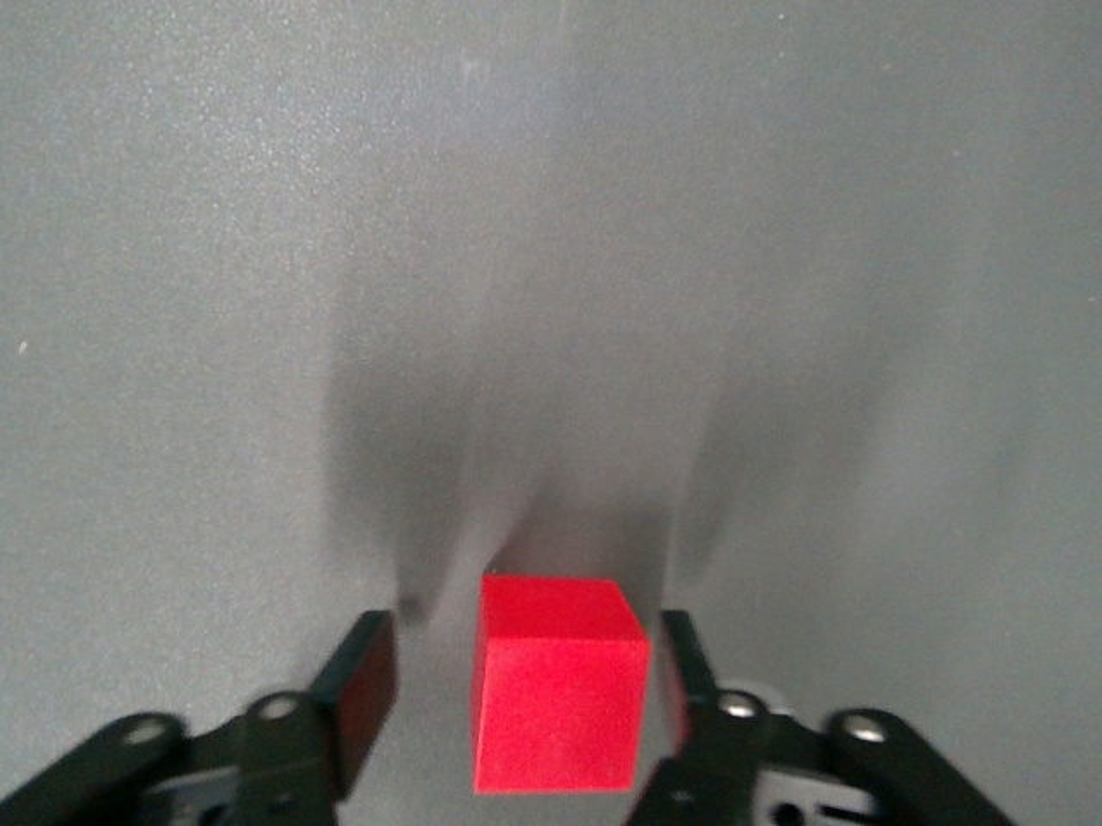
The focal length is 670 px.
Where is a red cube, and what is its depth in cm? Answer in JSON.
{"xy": [560, 644], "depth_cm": 13.2}
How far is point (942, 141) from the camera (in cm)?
16.7
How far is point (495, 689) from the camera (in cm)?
13.1
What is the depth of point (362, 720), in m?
0.136
